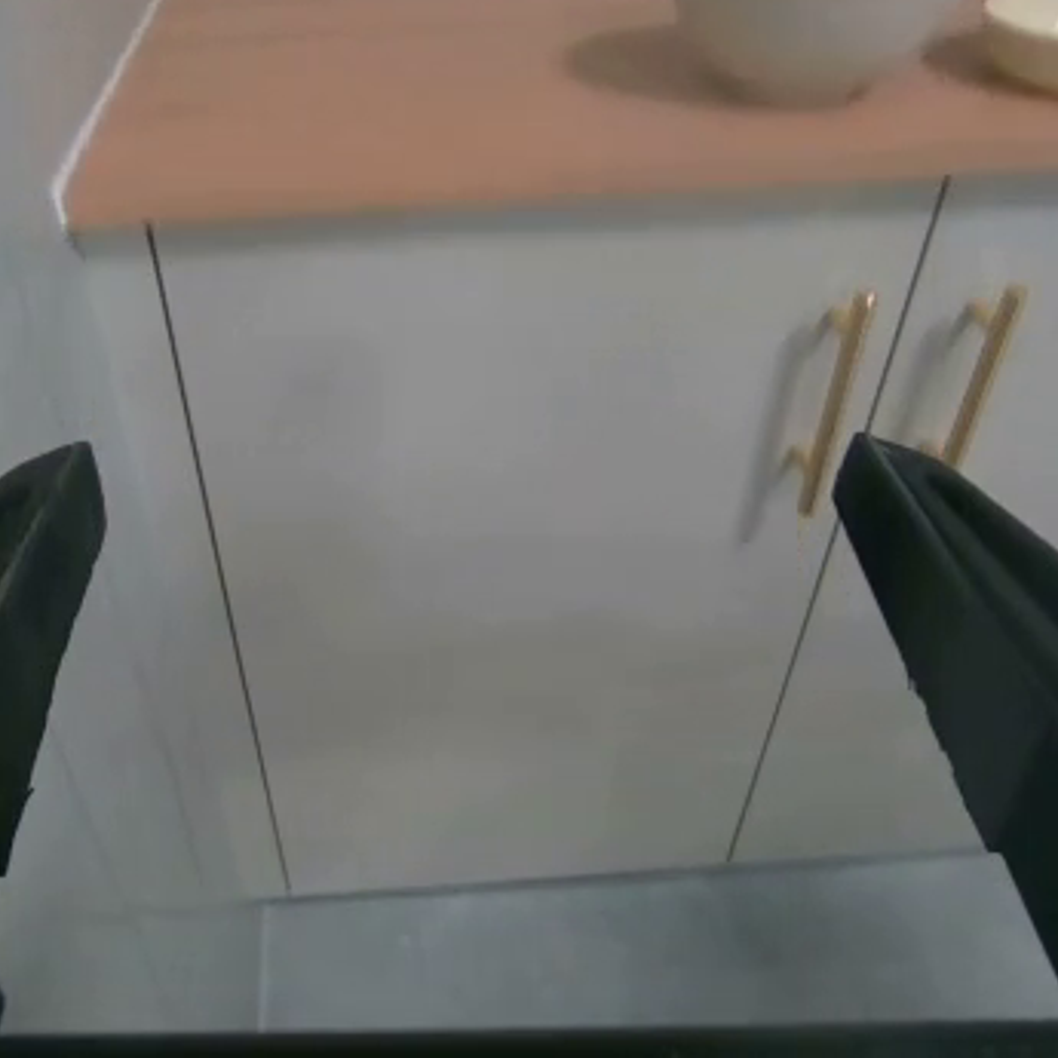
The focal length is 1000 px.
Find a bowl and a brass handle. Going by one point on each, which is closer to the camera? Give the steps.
Bowl: at (805, 26), depth: about 45.4 cm
Brass handle: at (851, 317), depth: about 51.9 cm
Depths: 45.4 < 51.9
Closer to the camera: bowl
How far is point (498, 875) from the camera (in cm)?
89.0
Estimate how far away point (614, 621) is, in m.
0.683
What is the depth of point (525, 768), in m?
0.788
